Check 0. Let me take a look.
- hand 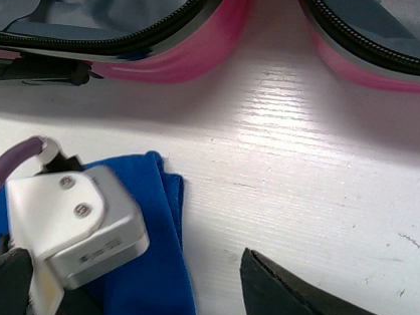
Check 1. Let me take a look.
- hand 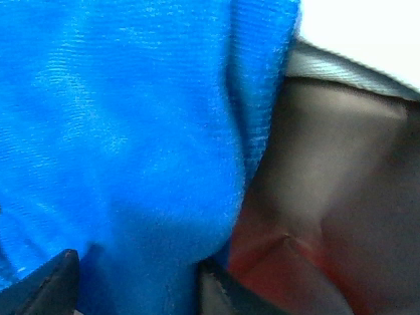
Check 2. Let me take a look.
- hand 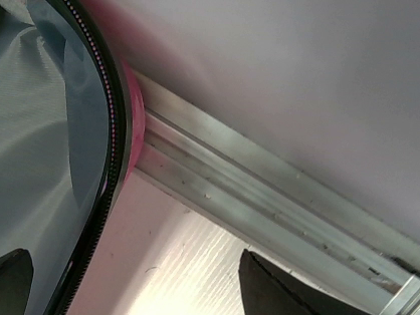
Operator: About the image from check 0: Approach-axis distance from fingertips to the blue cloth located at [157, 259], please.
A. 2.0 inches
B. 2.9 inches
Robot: B.
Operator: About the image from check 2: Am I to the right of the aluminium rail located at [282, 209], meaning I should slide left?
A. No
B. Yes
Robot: A.
